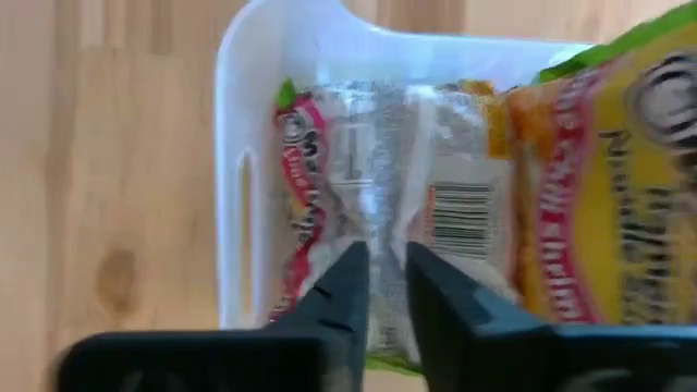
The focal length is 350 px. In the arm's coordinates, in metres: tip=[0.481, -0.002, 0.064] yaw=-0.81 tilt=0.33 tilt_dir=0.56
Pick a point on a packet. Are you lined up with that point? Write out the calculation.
Packet: pixel (359, 185)
Going straight down, the gripper lands at: (379, 242)
Error right in the image: about -0.008 m
Error up in the image: about 0.021 m
Image right, in the arm's axes = (cos(yaw), sin(yaw)) = (cos(-0.81), sin(-0.81)) = (0.689, -0.724)
Image up, in the arm's axes = (-sin(yaw), cos(yaw)) = (0.724, 0.689)
Move = error right * image right + error up * image up = -0.008 * (0.689, -0.724) + 0.021 * (0.724, 0.689) = (0.010, 0.020) m
New position = tip + move = (0.481, -0.002) + (0.010, 0.020) = (0.491, 0.018) m
Distance to move = sqrt(0.010^2 + 0.020^2) = 0.022 m
Lined up (within 0.02 m)? 0.022 >= 0.02, so no
